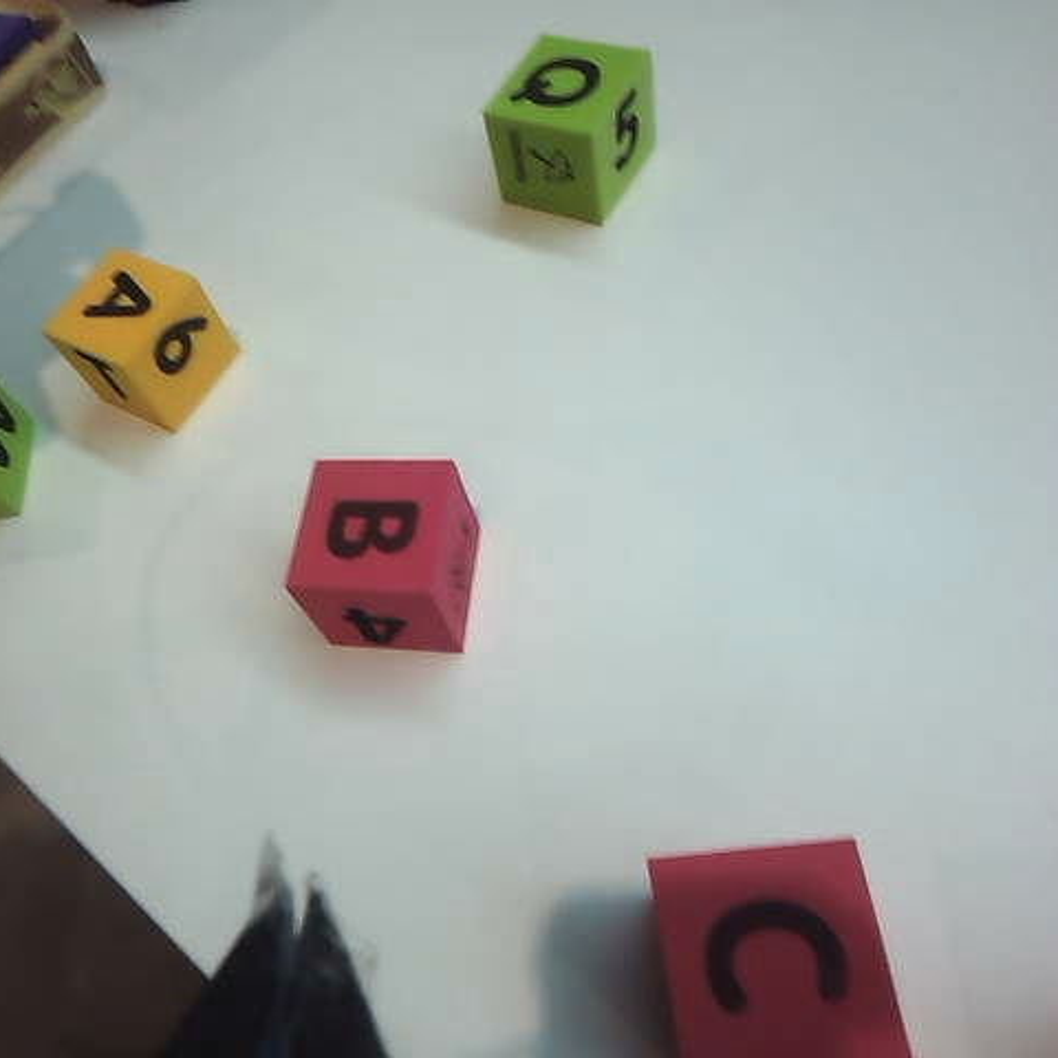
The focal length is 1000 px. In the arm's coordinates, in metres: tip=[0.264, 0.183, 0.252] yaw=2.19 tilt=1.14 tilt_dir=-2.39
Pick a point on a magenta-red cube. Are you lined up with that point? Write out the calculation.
Magenta-red cube: at (389, 527)
Where the gripper would land if lowered vertically: below the image
Offset right in the image ~ -0.041 m
Offset up in the image ~ 0.157 m
Image right, in the arm's axes = (cos(yaw), sin(yaw)) = (cos(2.19), sin(2.19)) = (-0.580, 0.814)
Image up, in the arm's axes = (-sin(yaw), cos(yaw)) = (-0.814, -0.580)
Move = offset right * image right + offset up * image up = -0.041 * (-0.580, 0.814) + 0.157 * (-0.814, -0.580) = (-0.104, -0.124) m
New position = tip + move = (0.264, 0.183) + (-0.104, -0.124) = (0.160, 0.059) m
Distance to move = sqrt((-0.104)**2 + (-0.124)**2) = 0.162 m
Lined up (within 0.02 m)? 0.162 >= 0.02, so no
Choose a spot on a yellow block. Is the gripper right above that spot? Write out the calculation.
Yellow block: at (139, 329)
Where the gripper would land if lowered vertically: below the image
Offset right in the image ~ -0.149 m
Offset up in the image ~ 0.266 m
Image right, in the arm's axes = (cos(yaw), sin(yaw)) = (cos(2.19), sin(2.19)) = (-0.580, 0.814)
Image up, in the arm's axes = (-sin(yaw), cos(yaw)) = (-0.814, -0.580)
Move = offset right * image right + offset up * image up = -0.149 * (-0.580, 0.814) + 0.266 * (-0.814, -0.580) = (-0.130, -0.276) m
New position = tip + move = (0.264, 0.183) + (-0.130, -0.276) = (0.134, -0.093) m
Distance to move = sqrt((-0.130)**2 + (-0.276)**2) = 0.305 m
Lined up (within 0.02 m)? 0.305 >= 0.02, so no
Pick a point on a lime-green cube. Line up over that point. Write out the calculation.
Lime-green cube: at (569, 122)
Where the gripper would land if lowered vertically: below the image
Offset right in the image ~ 0.030 m
Offset up in the image ~ 0.335 m
Image right, in the arm's axes = (cos(yaw), sin(yaw)) = (cos(2.19), sin(2.19)) = (-0.580, 0.814)
Image up, in the arm's axes = (-sin(yaw), cos(yaw)) = (-0.814, -0.580)
Move = offset right * image right + offset up * image up = 0.030 * (-0.580, 0.814) + 0.335 * (-0.814, -0.580) = (-0.290, -0.170) m
New position = tip + move = (0.264, 0.183) + (-0.290, -0.170) = (-0.026, 0.013) m
Distance to move = sqrt((-0.290)**2 + (-0.170)**2) = 0.336 m
Lined up to begin with (within 0.02 m)? 0.336 >= 0.02, so no
